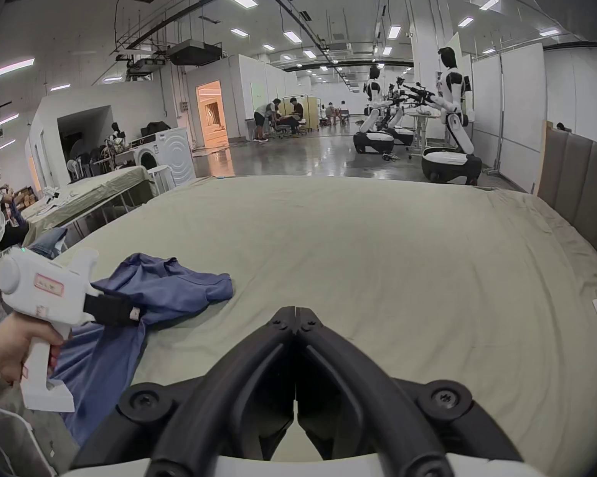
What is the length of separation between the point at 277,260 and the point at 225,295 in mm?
143

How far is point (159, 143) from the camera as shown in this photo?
2.103 meters

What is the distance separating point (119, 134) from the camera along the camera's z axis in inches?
151.51

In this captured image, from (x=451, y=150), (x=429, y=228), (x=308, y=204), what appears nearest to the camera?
(x=429, y=228)

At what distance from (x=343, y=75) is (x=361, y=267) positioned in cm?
816.5

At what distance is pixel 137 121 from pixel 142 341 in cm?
792.6

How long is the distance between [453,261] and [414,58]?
6.470 meters

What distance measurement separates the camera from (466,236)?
0.475 metres

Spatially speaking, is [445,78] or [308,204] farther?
[445,78]

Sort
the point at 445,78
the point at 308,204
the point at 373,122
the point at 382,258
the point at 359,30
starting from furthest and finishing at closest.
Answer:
the point at 359,30 > the point at 373,122 > the point at 445,78 > the point at 308,204 > the point at 382,258

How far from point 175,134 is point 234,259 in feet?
8.865

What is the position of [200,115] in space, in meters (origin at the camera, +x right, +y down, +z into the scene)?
(-3.583, -4.437, 6.604)

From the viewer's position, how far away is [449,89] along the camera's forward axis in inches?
60.71

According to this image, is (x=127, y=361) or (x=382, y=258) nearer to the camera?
(x=127, y=361)

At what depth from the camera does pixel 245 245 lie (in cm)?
54.0

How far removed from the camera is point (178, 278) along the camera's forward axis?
0.380 m

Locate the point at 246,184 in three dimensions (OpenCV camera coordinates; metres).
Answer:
(-0.251, -0.258, 1.002)

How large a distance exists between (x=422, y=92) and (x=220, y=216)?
7.308 ft

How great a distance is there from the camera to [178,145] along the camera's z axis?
2.405 metres

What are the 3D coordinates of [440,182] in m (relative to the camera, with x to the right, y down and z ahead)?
(1.594, -0.594, 2.064)

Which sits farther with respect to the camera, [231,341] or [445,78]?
[445,78]

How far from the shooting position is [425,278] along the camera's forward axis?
379mm

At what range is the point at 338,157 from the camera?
11.733 ft
